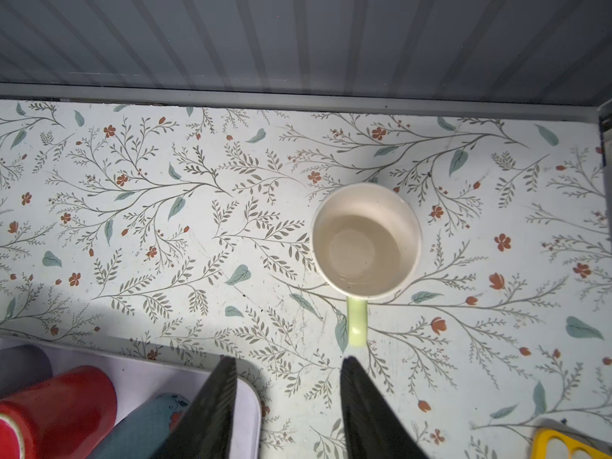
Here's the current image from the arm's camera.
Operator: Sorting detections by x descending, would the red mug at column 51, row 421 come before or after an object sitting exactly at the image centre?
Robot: after
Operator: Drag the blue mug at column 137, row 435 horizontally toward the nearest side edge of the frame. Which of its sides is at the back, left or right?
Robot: right
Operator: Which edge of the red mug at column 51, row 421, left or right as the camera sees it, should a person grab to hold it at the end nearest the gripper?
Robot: right
